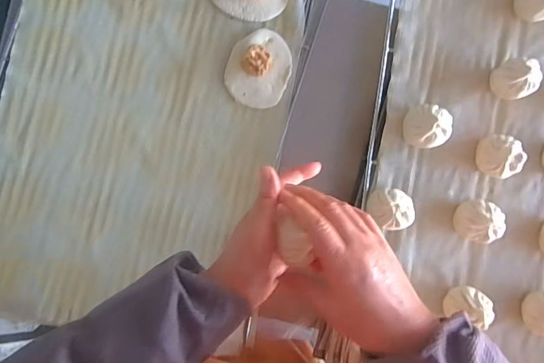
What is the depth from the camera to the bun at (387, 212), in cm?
50.4
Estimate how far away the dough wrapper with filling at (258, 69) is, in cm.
54.8
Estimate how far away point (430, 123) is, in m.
0.487
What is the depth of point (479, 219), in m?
0.485
